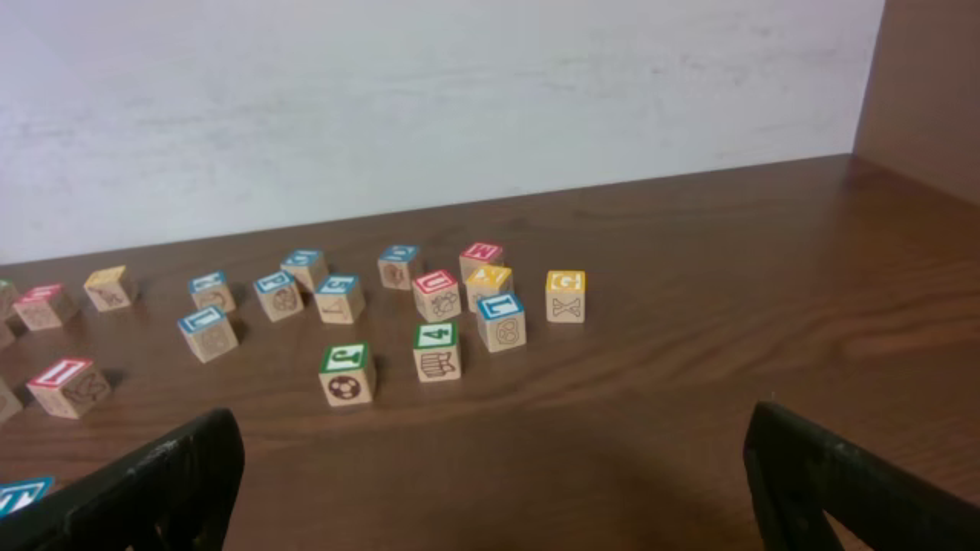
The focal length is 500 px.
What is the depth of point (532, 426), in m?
0.31
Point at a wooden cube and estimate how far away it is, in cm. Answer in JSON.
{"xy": [69, 387], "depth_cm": 34.6}
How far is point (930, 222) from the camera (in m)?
0.48
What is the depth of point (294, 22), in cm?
50.3
